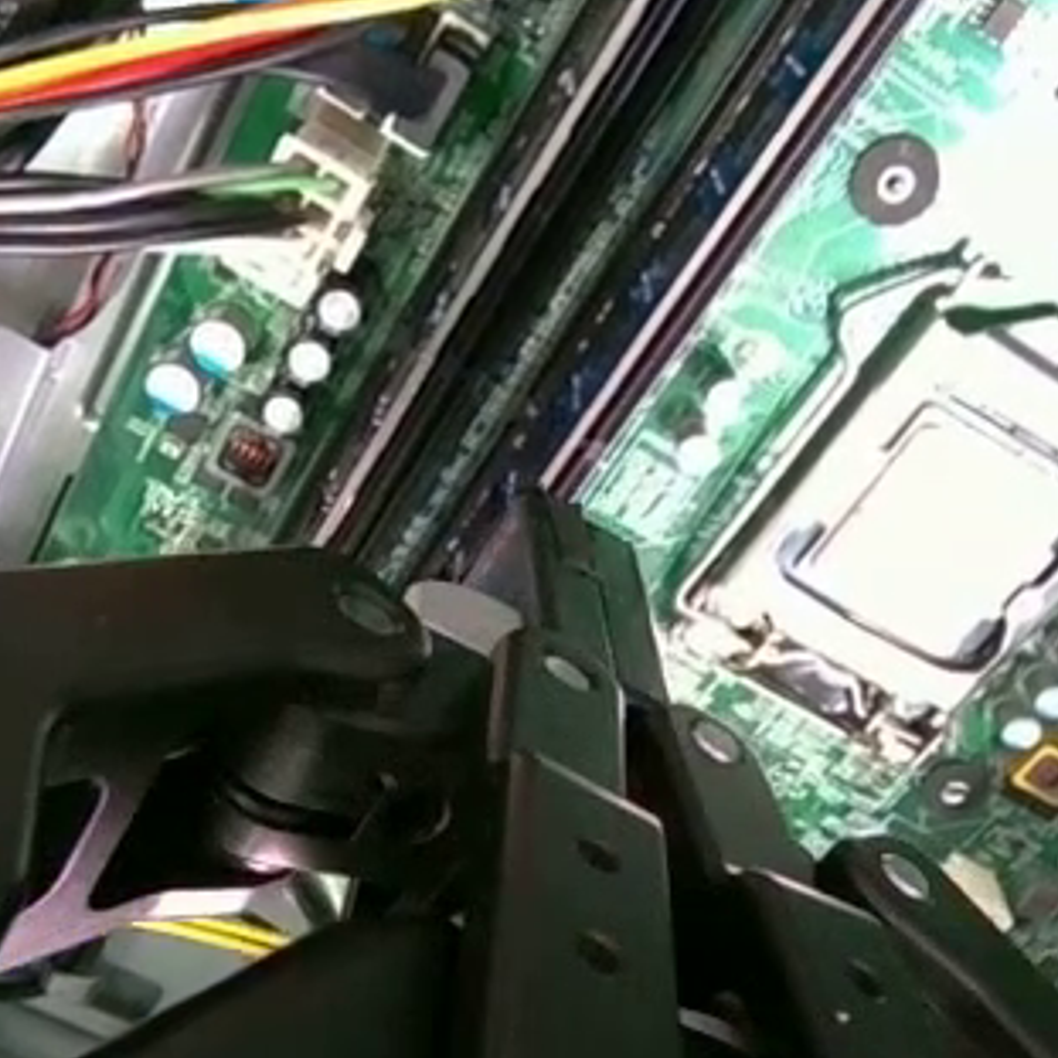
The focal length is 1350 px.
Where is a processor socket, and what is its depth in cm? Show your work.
Location: (961, 474)
Edge pixels: (821, 713), (1056, 319)
Size in pixels = √((1056 − 821)² + (713 − 319)²) = 459 px
Actual size ≈ 7.1 cm
Depth = focal length × actual size ÷ size in pixels = 1350 × 7.1 ÷ 459 = 20.9 cm
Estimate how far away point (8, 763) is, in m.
0.080
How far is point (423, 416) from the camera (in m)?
0.196
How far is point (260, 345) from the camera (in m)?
0.197
